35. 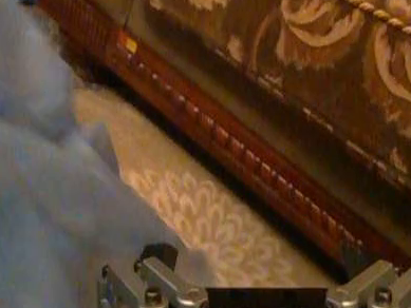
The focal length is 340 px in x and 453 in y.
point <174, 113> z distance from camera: 32.0 in
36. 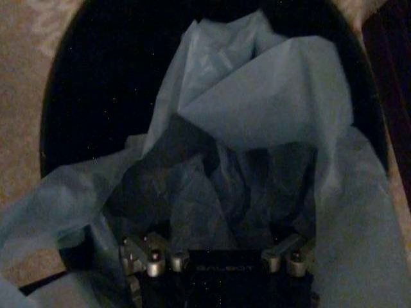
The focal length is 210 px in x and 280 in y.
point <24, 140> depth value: 16.1 in
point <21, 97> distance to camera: 16.3 in
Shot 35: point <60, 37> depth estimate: 38.3 in
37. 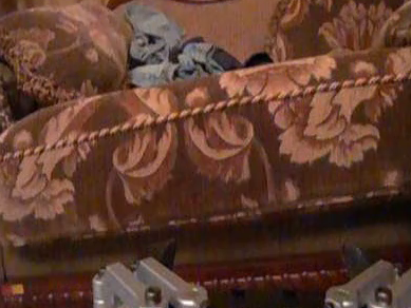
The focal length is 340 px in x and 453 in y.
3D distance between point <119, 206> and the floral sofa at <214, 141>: 8.5 in
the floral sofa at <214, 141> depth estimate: 26.2 in
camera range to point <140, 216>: 27.8 in
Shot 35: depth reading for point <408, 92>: 20.0 in
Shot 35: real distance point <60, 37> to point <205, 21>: 20.5 in
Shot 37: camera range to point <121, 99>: 29.1 in
